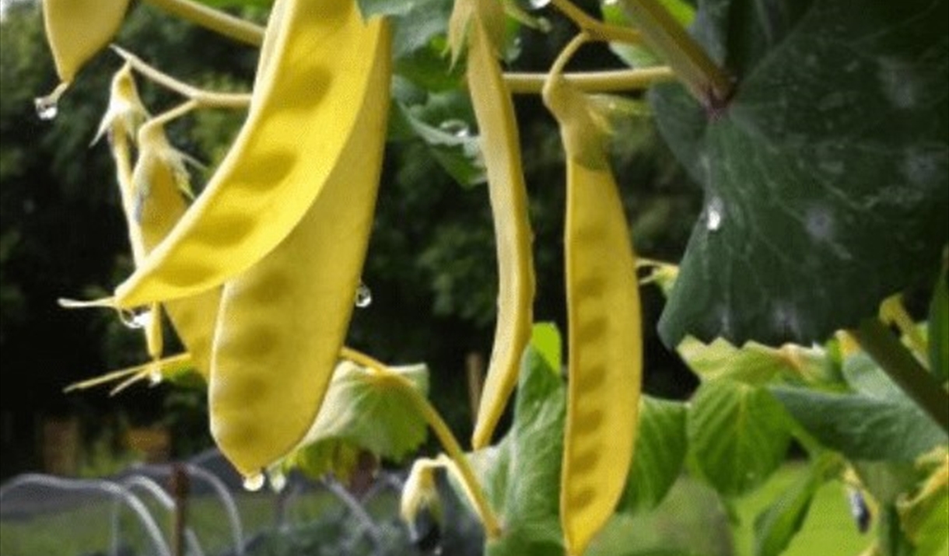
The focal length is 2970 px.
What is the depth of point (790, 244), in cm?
45.2
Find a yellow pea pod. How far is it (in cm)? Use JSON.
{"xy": [307, 262], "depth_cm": 38.9}
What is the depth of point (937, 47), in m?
0.439
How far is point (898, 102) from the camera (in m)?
0.443
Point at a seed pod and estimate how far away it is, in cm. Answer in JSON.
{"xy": [158, 224], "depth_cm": 46.7}
